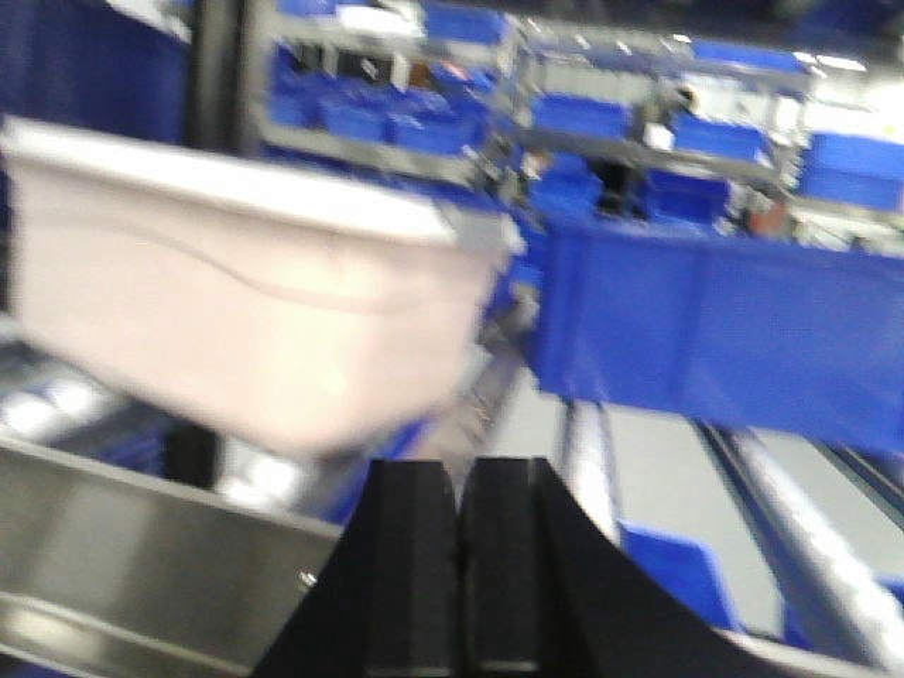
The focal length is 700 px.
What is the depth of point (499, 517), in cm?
9.9
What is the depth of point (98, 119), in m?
0.856
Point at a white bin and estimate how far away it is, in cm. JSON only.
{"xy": [240, 288], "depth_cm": 35.9}
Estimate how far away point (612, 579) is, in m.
0.081
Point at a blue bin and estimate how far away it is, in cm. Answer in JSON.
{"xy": [721, 331], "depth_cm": 62.0}
